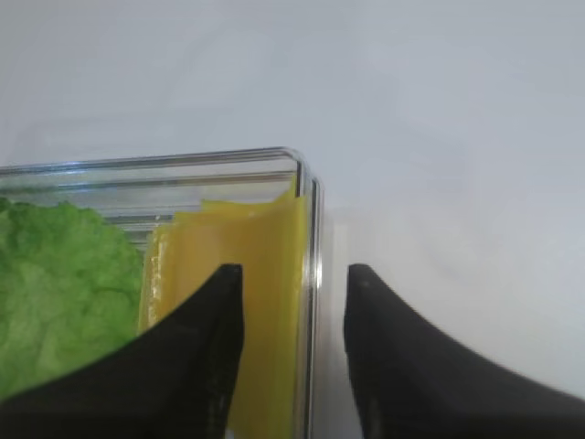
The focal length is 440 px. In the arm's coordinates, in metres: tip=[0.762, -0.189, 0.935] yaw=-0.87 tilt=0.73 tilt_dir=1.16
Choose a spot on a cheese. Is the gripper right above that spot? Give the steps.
Cheese: pixel (260, 274)
Spot straight below the gripper: (369, 310)
Gap right in the image ≈ -0.032 m
Gap up in the image ≈ 0.011 m
Image right, in the arm's axes = (cos(yaw), sin(yaw)) = (cos(-0.87), sin(-0.87)) = (0.645, -0.764)
Image up, in the arm's axes = (-sin(yaw), cos(yaw)) = (0.764, 0.645)
Move = gap right × image right + gap up × image up = -0.032 × (0.645, -0.764) + 0.011 × (0.764, 0.645) = (-0.012, 0.032) m
Goal = tip + move = (0.762, -0.189) + (-0.012, 0.032) = (0.750, -0.157) m
Distance to move = √((-0.012)² + 0.032²) = 0.034 m
Lined up (within 0.02 m)? 0.034 ≥ 0.02, so no
